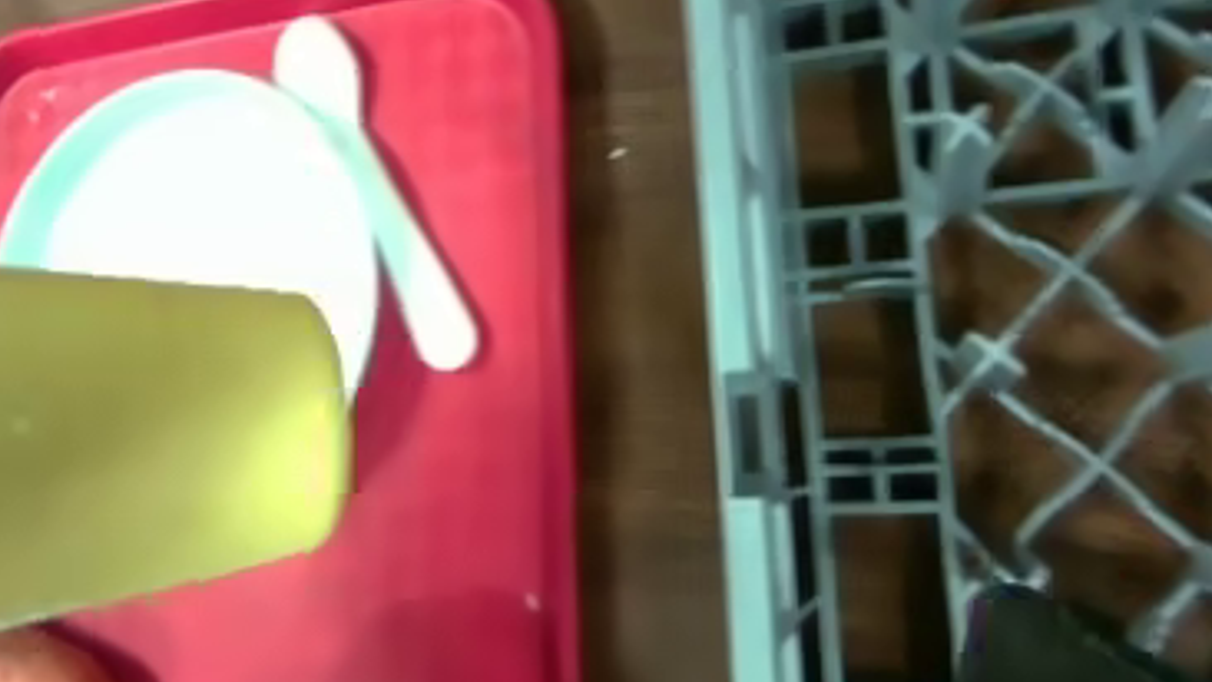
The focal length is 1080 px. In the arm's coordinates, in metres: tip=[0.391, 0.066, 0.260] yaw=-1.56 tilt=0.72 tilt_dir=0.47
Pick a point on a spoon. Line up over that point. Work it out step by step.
Spoon: pixel (382, 213)
Where the gripper would land: (718, 530)
Error right in the image ~ -0.130 m
Error up in the image ~ 0.105 m
Image right, in the arm's axes = (cos(yaw), sin(yaw)) = (cos(-1.56), sin(-1.56)) = (0.011, -1.000)
Image up, in the arm's axes = (-sin(yaw), cos(yaw)) = (1.000, 0.011)
Move = error right * image right + error up * image up = -0.130 * (0.011, -1.000) + 0.105 * (1.000, 0.011) = (0.104, 0.131) m
Goal = tip + move = (0.391, 0.066) + (0.104, 0.131) = (0.495, 0.197) m
Distance to move = sqrt(0.104**2 + 0.131**2) = 0.167 m
Lined up before moving (within 0.02 m)? 0.167 >= 0.02, so no
